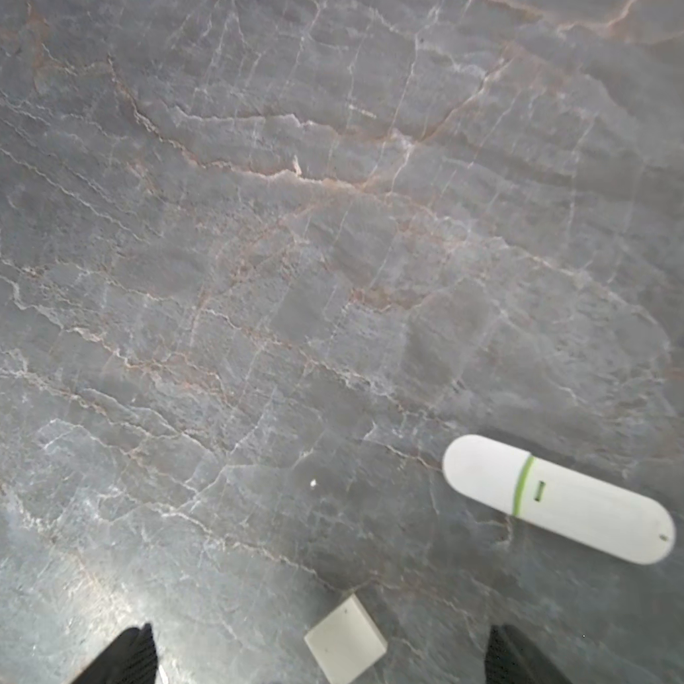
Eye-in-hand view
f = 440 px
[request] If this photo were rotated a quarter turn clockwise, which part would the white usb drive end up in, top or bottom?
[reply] bottom
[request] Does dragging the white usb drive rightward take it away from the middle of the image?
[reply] yes
